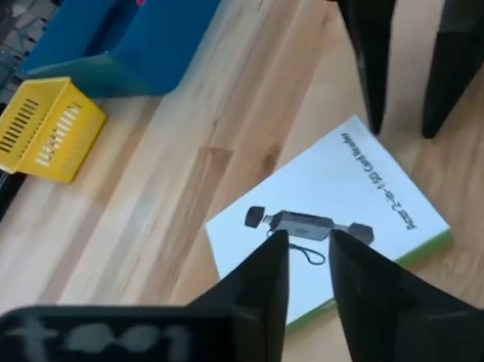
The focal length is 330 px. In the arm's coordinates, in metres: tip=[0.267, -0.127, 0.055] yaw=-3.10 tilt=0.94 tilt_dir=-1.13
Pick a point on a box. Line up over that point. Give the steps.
Box: at (344, 188)
Where the gripper would land: (371, 285)
Error right in the picture ≈ -0.006 m
Error up in the picture ≈ 0.050 m
Picture right, in the arm's axes = (cos(yaw), sin(yaw)) = (cos(-3.10), sin(-3.10)) = (-0.999, -0.042)
Picture up, in the arm's axes = (-sin(yaw), cos(yaw)) = (0.042, -0.999)
Move = error right × picture right + error up × picture up = -0.006 × (-0.999, -0.042) + 0.050 × (0.042, -0.999) = (0.008, -0.050) m
New position = tip + move = (0.267, -0.127) + (0.008, -0.050) = (0.275, -0.177) m
Length of the move = √(0.008² + (-0.050)²) = 0.051 m
Already lined up (within 0.02 m)? 0.051 ≥ 0.02, so no
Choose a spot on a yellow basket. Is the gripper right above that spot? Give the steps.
Yellow basket: at (37, 144)
Where the gripper would land: (371, 285)
Error right in the picture ≈ -0.312 m
Error up in the picture ≈ 0.163 m
Picture right, in the arm's axes = (cos(yaw), sin(yaw)) = (cos(-3.10), sin(-3.10)) = (-0.999, -0.042)
Picture up, in the arm's axes = (-sin(yaw), cos(yaw)) = (0.042, -0.999)
Move = error right × picture right + error up × picture up = -0.312 × (-0.999, -0.042) + 0.163 × (0.042, -0.999) = (0.319, -0.150) m
New position = tip + move = (0.267, -0.127) + (0.319, -0.150) = (0.586, -0.277) m
Length of the move = √(0.319² + (-0.150)²) = 0.353 m
Lined up (within 0.02 m)? 0.353 ≥ 0.02, so no
